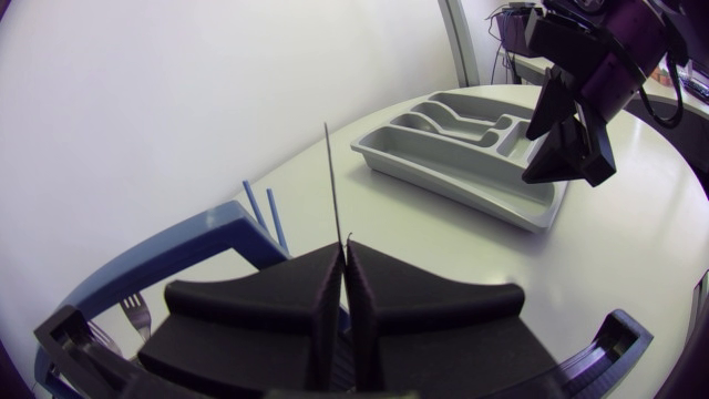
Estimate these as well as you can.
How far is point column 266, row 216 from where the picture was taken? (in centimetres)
Close to 47.3 cm.
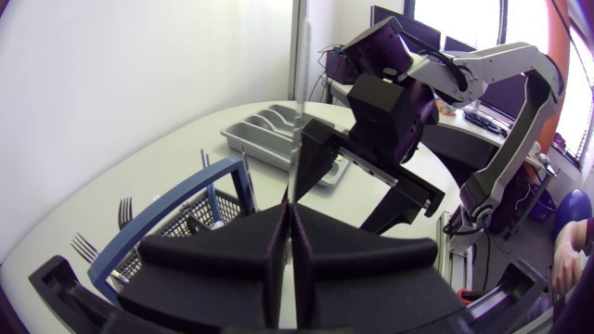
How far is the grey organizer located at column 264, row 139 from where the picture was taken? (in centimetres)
Close to 62.6 cm.
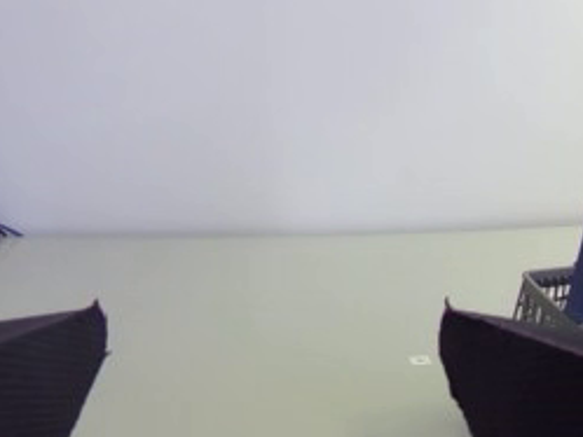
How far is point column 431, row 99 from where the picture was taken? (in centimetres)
Close to 78.1 cm.
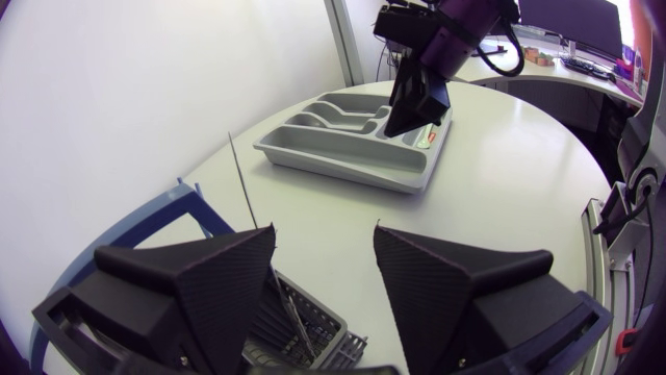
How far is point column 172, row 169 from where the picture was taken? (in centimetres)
Close to 58.1 cm.
